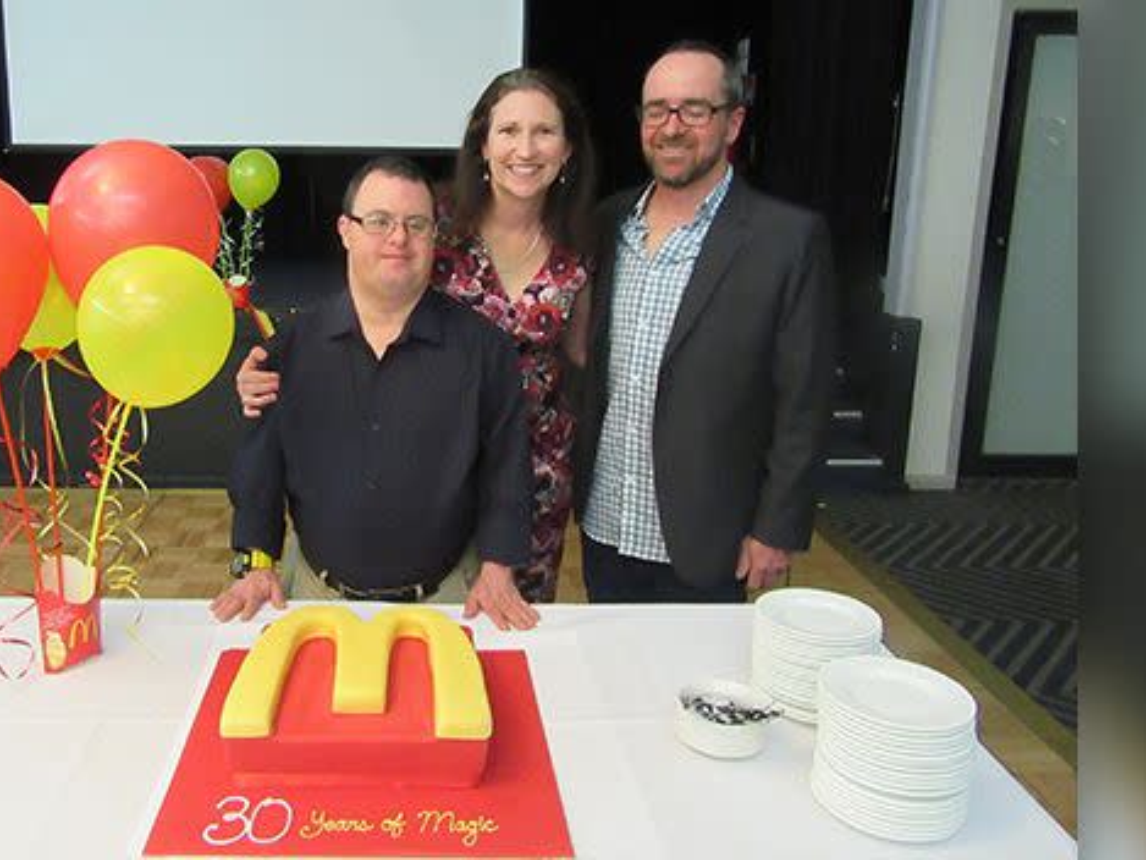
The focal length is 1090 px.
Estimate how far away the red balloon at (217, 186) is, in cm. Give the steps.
Edge pixels: (194, 155), (226, 211)
Real size ~ 19.3 cm
Apparent size = sqrt((226 - 194)**2 + (211 - 155)**2) = 64 px
Distance from the camera = focal length * real size / apparent size = 1090 * 19.3 / 64 = 328.7 cm
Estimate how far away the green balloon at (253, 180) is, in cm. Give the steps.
Edge pixels: (253, 148), (253, 212)
Real size ~ 23.3 cm
Apparent size = 212 - 148 = 64 px
Distance from the camera = focal length * real size / apparent size = 1090 * 23.3 / 64 = 396.8 cm
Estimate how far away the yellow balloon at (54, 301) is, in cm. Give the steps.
Edge pixels: (47, 205), (36, 355)
Real size ~ 20.5 cm
Apparent size = sqrt((47 - 36)**2 + (355 - 205)**2) = 150 px
Distance from the camera = focal length * real size / apparent size = 1090 * 20.5 / 150 = 149.0 cm
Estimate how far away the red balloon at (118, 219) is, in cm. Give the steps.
Edge pixels: (47, 233), (212, 188)
Real size ~ 21.5 cm
Apparent size = sqrt((212 - 47)**2 + (233 - 188)**2) = 171 px
Distance from the camera = focal length * real size / apparent size = 1090 * 21.5 / 171 = 137.0 cm
